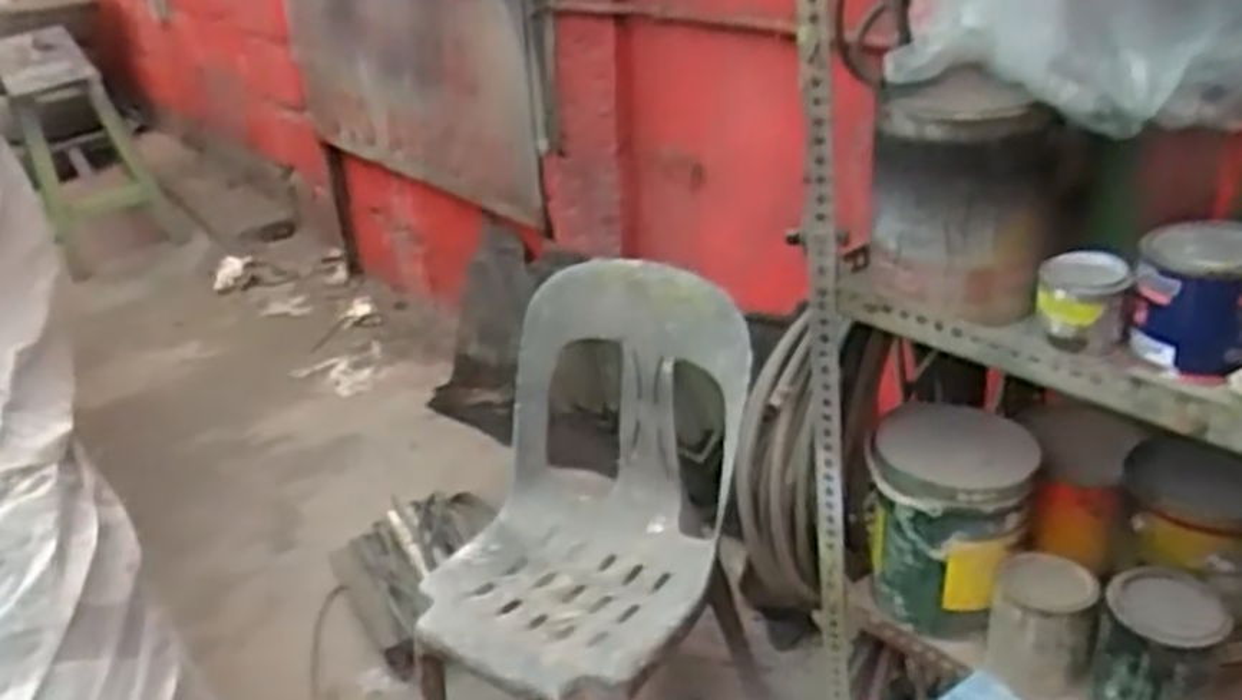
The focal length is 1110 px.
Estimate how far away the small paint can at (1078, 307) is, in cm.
94.3
